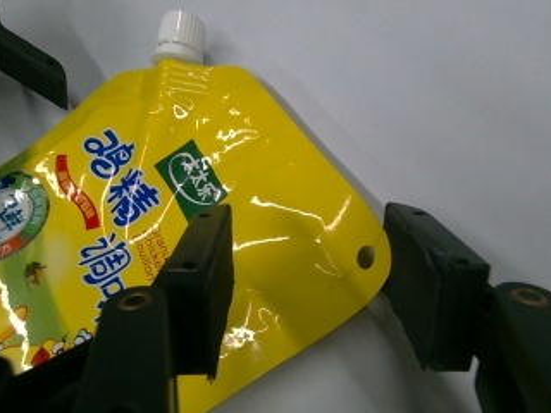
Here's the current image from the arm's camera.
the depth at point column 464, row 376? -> Measured from the camera, point column 464, row 376 is 10.4 centimeters away.
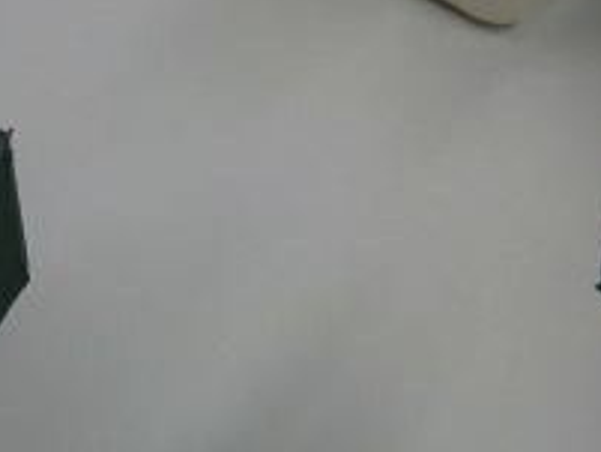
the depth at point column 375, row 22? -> Measured from the camera, point column 375, row 22 is 33.3 centimeters away.
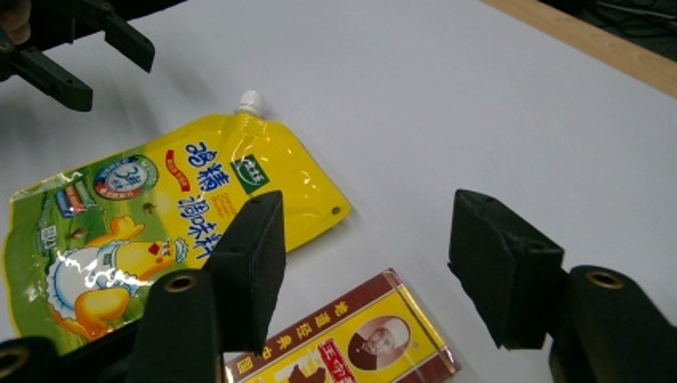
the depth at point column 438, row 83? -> Measured from the camera, point column 438, row 83 is 30.6 centimeters away.
